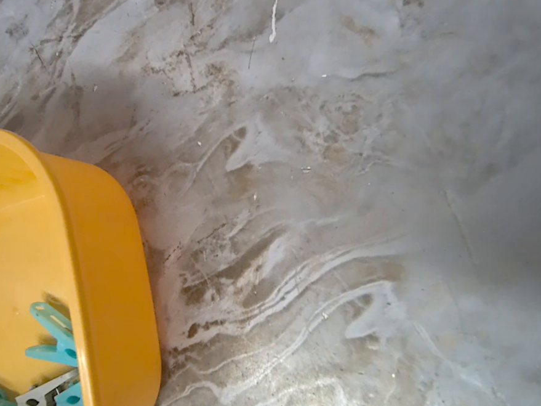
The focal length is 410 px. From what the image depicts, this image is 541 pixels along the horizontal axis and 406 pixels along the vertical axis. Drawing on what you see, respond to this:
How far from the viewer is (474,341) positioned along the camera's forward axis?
0.168 metres

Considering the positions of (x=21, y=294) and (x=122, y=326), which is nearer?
(x=122, y=326)

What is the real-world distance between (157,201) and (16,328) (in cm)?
13.5

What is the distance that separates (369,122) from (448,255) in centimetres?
6.2

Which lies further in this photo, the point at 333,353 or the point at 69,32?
the point at 69,32

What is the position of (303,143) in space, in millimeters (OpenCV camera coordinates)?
(15, -25, 195)

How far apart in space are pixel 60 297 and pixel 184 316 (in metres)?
0.089

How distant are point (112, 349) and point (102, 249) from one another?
41mm

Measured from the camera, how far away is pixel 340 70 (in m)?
0.189

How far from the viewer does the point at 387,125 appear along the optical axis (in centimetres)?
18.2

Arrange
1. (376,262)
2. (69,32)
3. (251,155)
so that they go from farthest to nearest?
1. (69,32)
2. (251,155)
3. (376,262)

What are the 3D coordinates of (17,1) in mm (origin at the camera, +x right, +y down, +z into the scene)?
(-159, -117, 263)

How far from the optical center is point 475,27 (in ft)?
0.558

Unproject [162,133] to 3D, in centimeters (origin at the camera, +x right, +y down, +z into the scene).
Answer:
(-5.8, -3.4, 22.3)

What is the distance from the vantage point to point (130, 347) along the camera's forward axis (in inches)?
7.32

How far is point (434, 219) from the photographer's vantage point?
0.174m

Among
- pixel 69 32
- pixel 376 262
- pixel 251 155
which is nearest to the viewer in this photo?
pixel 376 262

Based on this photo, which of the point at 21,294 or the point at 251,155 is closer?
the point at 251,155

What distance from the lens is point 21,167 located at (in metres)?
0.225

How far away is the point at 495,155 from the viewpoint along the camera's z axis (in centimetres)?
16.7

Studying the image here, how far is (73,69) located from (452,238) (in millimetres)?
222

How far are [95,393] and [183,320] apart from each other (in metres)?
0.065

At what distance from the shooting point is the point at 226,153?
209 mm
